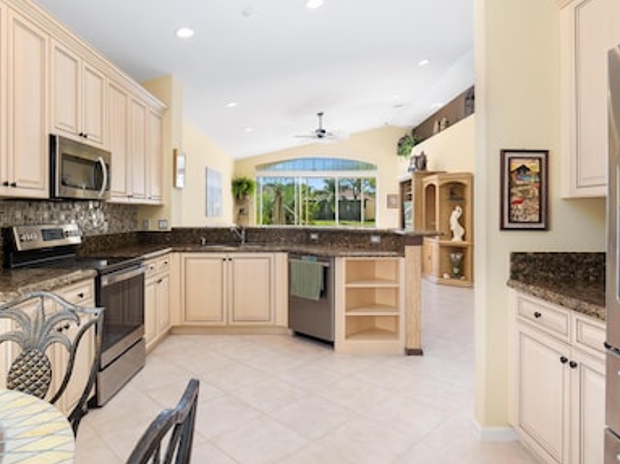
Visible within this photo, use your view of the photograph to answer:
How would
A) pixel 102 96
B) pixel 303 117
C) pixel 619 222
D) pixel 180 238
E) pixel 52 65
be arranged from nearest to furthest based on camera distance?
1. pixel 619 222
2. pixel 52 65
3. pixel 102 96
4. pixel 180 238
5. pixel 303 117

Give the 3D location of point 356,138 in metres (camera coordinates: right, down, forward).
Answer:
(1.30, -2.67, 10.92)

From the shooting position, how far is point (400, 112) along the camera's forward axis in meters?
9.03

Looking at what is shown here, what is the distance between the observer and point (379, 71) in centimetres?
563

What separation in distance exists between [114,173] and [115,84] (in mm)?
762

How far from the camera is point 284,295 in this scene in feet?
13.0

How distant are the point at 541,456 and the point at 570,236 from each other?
108cm

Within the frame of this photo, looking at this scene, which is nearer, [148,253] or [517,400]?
[517,400]

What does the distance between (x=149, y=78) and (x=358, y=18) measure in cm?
230

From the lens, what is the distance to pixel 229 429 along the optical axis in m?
2.29

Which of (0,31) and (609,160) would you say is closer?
(609,160)

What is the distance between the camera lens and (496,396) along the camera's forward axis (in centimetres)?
219

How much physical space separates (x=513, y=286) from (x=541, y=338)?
0.29 meters

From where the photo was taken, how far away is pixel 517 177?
2086 millimetres

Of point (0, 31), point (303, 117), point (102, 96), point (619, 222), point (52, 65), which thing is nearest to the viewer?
point (619, 222)

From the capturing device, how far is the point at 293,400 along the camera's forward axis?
265 cm

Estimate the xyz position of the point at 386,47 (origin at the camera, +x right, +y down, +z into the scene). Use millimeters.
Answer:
(909, -2233, 4630)

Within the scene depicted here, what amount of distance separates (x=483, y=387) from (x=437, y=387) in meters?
0.72

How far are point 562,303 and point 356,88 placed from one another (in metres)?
5.32

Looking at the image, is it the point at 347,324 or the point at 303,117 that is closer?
the point at 347,324

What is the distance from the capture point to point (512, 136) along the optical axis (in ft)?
6.83

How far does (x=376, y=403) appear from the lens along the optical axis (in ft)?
8.63

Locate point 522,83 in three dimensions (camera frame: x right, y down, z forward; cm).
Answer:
(112, -79, 206)
